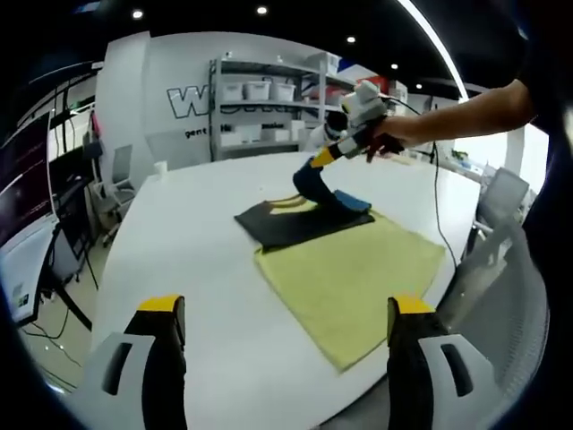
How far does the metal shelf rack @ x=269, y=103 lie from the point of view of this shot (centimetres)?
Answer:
203.4 cm
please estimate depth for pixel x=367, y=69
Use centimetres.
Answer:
340.7 cm
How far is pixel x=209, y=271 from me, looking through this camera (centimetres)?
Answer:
28.7 cm
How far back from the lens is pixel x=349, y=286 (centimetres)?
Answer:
26.8 cm
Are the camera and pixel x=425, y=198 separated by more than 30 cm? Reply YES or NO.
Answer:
YES
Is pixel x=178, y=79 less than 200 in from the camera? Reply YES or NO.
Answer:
YES
